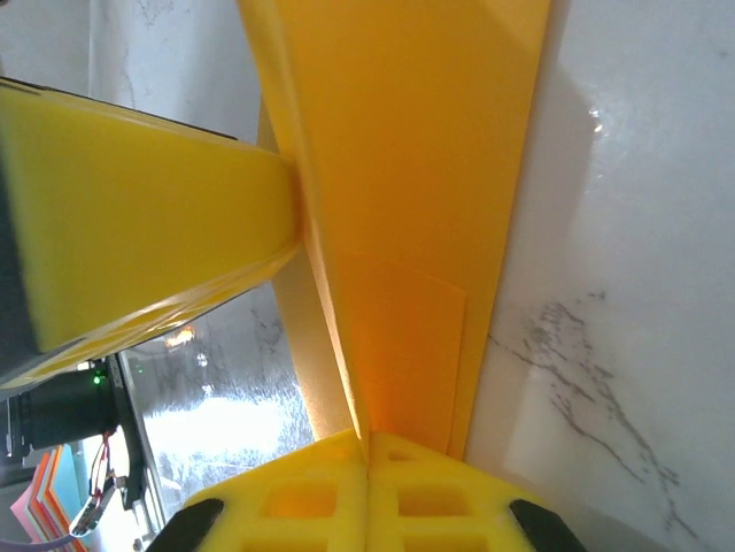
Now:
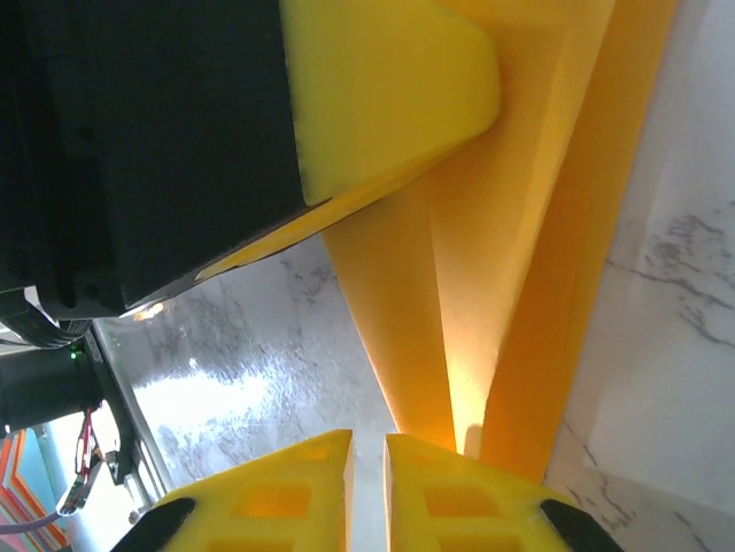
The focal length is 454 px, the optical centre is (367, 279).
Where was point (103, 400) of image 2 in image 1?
[119, 425]
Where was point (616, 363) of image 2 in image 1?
[502, 445]
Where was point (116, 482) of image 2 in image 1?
[125, 507]
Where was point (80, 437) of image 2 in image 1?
[96, 460]
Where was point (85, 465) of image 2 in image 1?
[98, 487]
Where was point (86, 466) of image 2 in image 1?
[99, 489]
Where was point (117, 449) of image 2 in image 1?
[127, 474]
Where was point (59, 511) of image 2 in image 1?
[71, 532]
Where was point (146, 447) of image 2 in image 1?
[151, 475]
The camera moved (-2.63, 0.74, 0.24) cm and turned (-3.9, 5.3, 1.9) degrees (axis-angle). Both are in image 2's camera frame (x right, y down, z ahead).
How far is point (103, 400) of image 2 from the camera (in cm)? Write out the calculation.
Same point in image 1: (119, 425)
Lens distortion: small
Corrected for the turn = (119, 425) rotated by (3.9, -5.3, -1.9) degrees = (72, 408)
Disparity in x = 72 − 103 = -31 px
Pixels from centre = 72 − 367 = -295 px
Depth = (focal length × move right − pixels from centre × move ahead) ÷ disparity = (454 × (-2.63) − (-295) × 0.24) ÷ (-31) = (-1194.02 − (-70.8)) ÷ (-31) = -1123.22 ÷ (-31) = 36.2 cm
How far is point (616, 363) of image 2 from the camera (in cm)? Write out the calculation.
Same point in image 1: (502, 445)
Lens distortion: small
Corrected for the turn = (502, 445) rotated by (3.9, -5.3, -1.9) degrees = (460, 404)
Disparity in x = 460 − 616 = -156 px
Pixels from centre = 460 − 367 = 93 px
Depth = (focal length × move right − pixels from centre × move ahead) ÷ disparity = (454 × (-2.63) − 93 × 0.24) ÷ (-156) = (-1194.02 − 22.32) ÷ (-156) = -1216.34 ÷ (-156) = 7.8 cm
